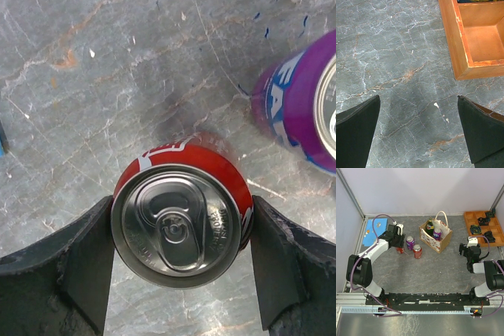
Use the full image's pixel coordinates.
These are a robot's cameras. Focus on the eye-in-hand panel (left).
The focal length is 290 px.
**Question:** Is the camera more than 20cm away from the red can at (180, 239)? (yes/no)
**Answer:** No.

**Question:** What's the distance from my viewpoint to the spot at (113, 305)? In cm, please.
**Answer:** 26.6cm.

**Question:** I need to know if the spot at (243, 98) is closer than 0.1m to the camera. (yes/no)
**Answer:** No.

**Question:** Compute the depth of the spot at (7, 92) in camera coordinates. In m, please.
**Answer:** It's 0.232m away.

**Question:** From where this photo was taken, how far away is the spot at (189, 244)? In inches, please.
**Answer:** 4.6in or so.

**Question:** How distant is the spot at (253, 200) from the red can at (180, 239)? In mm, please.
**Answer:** Close to 41mm.

